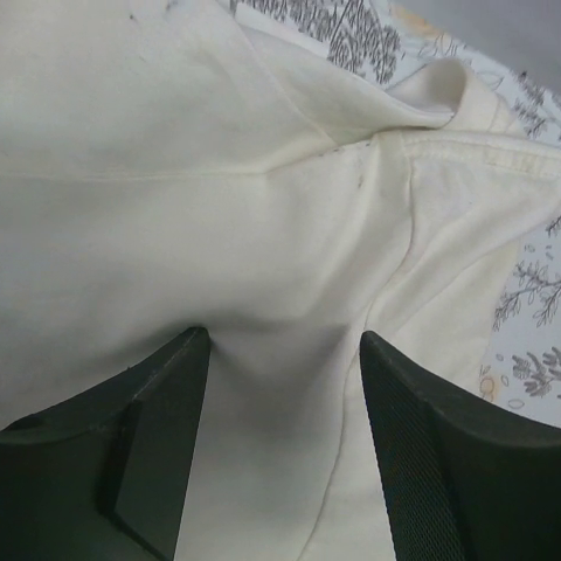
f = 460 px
> How far to the left or right of where the gripper is pointing is the cloth at (144, 170) (cm)? Format: JSON Positive means right.
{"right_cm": -4.2}
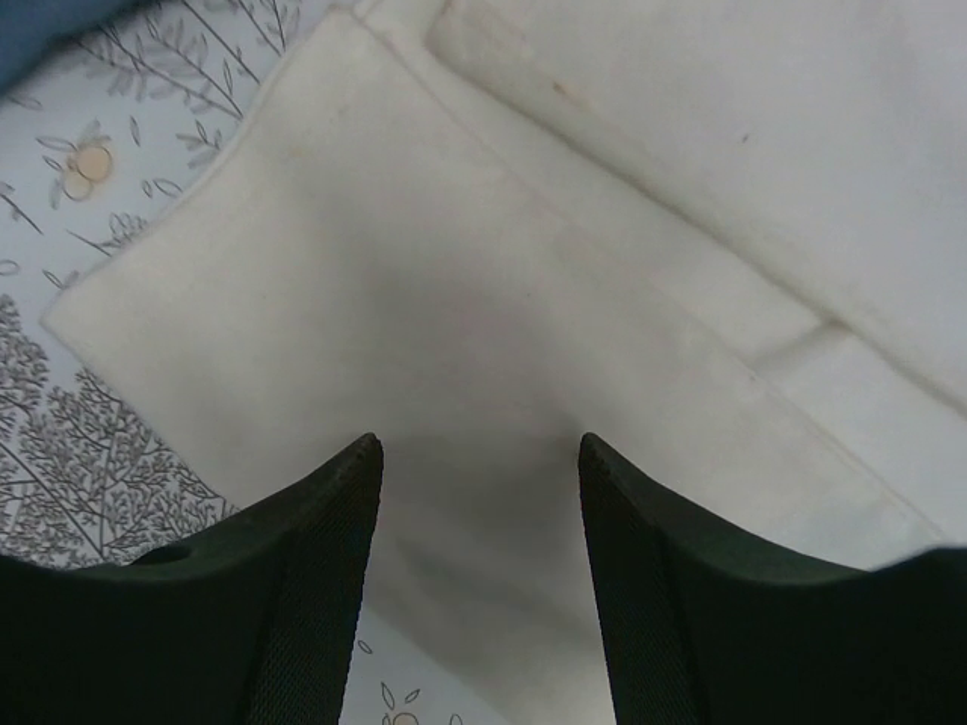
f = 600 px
> How far to the left or right of where the gripper is pointing is the cream cloth at (360, 275) (cm)? Format: JSON Positive means right.
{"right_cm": -3.2}
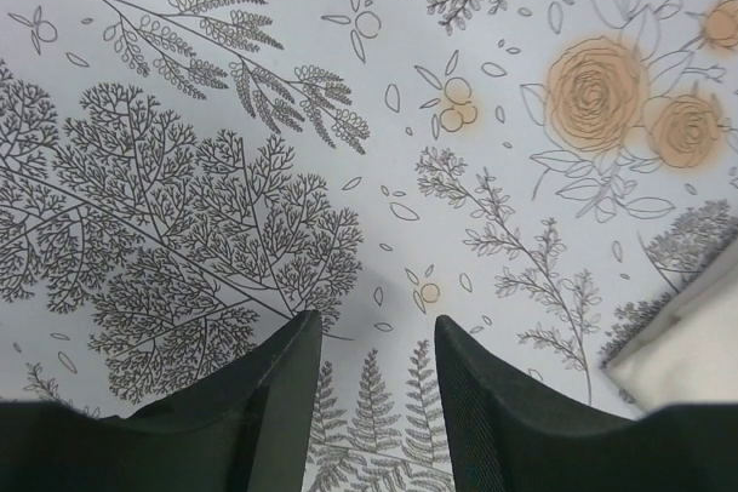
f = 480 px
> How far to the left or right of where the gripper is pointing is the cream cloth at (707, 350) (cm)? Format: JSON Use signs: + is right.
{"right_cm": 14.3}
